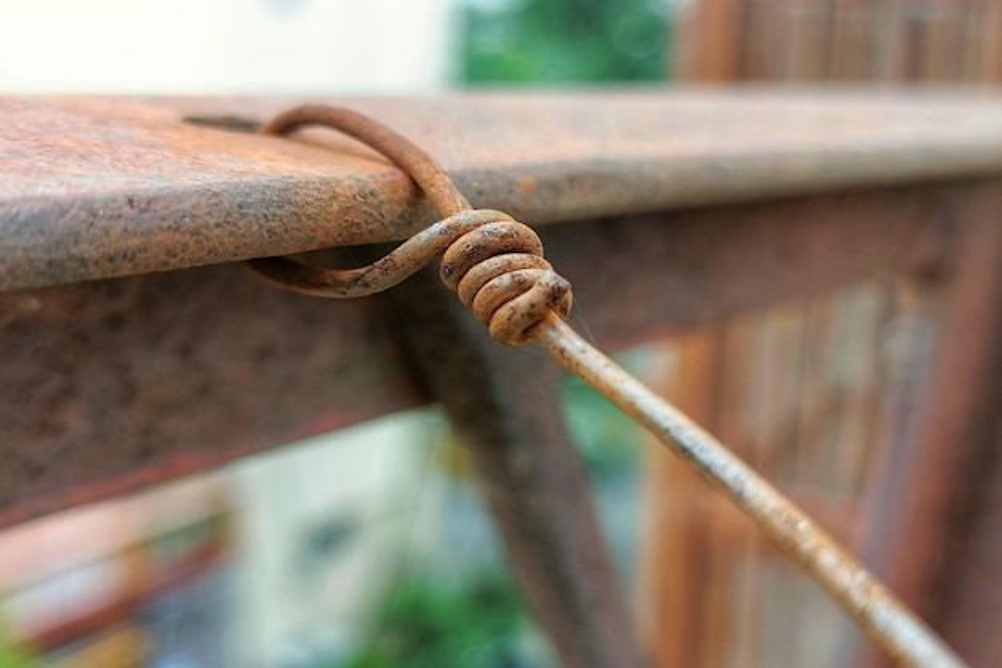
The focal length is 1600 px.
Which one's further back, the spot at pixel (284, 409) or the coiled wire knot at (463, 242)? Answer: the spot at pixel (284, 409)
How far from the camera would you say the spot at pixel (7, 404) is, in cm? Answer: 25.0 centimetres
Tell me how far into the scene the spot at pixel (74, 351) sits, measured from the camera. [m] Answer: 0.253 metres
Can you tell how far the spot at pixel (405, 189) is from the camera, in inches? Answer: 9.7 inches
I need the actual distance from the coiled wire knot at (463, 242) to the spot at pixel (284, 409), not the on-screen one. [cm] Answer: 8.0 centimetres
